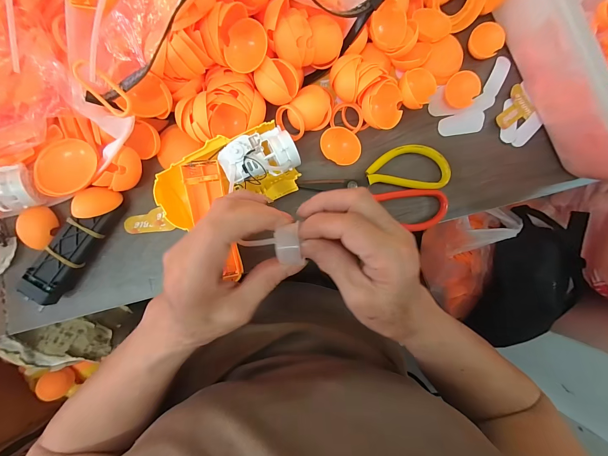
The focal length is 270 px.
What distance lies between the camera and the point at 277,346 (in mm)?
268

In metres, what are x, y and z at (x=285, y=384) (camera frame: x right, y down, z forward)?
(-0.014, 0.120, 0.206)

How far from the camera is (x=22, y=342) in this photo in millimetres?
374

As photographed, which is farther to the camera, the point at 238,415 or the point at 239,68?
the point at 239,68

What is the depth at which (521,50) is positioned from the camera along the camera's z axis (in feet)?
0.967

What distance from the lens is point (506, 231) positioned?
1.401ft

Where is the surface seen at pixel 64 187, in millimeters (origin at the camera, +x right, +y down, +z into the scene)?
(-218, -37, 245)

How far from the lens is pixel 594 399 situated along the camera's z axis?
45.6cm

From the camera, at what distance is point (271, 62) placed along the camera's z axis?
0.242 meters

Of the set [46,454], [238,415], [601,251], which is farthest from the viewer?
[601,251]

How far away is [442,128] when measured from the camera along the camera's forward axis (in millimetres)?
302

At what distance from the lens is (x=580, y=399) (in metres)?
0.478

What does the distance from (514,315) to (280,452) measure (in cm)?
51.1

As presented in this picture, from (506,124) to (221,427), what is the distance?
15.63 inches

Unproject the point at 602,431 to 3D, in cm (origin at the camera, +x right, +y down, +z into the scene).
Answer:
(50.7, 34.6, 45.6)

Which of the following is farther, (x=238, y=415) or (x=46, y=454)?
(x=46, y=454)

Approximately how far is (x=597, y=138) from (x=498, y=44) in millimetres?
139

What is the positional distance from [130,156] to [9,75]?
11.1 centimetres

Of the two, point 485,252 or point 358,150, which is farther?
point 485,252

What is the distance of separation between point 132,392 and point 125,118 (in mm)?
221

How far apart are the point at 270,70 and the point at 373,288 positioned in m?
0.210

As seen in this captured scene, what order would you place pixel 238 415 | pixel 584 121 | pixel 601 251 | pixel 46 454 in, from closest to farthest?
1. pixel 238 415
2. pixel 46 454
3. pixel 584 121
4. pixel 601 251

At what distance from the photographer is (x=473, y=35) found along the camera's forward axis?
0.962 ft
